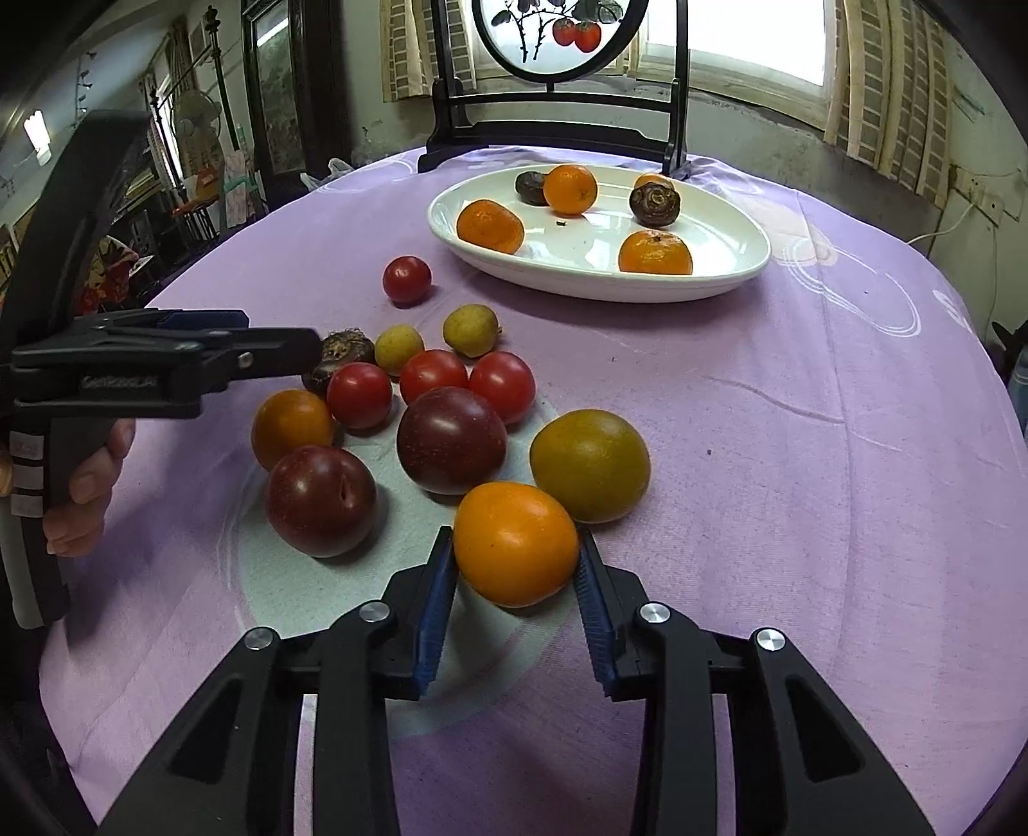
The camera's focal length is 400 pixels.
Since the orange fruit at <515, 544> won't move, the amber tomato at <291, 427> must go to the right in the image to meet it.
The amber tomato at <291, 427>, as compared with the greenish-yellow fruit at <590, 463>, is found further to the left in the image.
